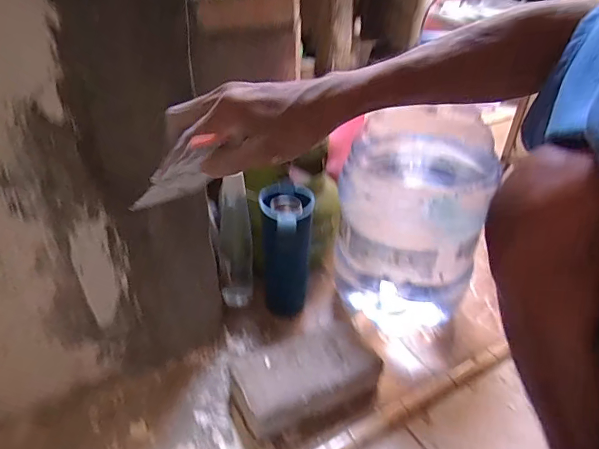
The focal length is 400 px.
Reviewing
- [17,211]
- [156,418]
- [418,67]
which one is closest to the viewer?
[418,67]

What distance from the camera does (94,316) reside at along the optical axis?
1.768 feet

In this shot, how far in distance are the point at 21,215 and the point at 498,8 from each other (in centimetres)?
195.3

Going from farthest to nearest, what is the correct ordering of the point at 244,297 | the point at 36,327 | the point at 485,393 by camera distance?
1. the point at 244,297
2. the point at 485,393
3. the point at 36,327

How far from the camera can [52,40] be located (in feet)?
1.247

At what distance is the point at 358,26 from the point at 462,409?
2.126m

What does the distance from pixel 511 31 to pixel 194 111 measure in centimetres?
25.8

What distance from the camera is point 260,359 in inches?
22.93

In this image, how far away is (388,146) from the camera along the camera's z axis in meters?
0.657

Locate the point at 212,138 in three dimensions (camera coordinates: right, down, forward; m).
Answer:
(-0.063, -0.061, 0.290)

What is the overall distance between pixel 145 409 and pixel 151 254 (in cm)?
23.1

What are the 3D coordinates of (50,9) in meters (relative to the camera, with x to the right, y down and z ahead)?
(-0.229, -0.197, 0.372)

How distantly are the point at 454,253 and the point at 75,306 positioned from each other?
1.779 ft

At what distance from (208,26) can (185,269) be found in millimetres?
597

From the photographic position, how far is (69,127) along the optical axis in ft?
1.364

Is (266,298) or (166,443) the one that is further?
(266,298)

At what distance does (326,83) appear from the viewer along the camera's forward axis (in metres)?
0.311

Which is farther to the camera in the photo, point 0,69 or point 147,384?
point 147,384

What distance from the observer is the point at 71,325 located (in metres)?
0.526

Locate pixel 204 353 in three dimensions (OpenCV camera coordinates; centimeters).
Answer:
(-15.9, 21.7, 66.0)

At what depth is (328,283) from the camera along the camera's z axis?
2.800 feet

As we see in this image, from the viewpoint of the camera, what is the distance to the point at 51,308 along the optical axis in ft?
1.636
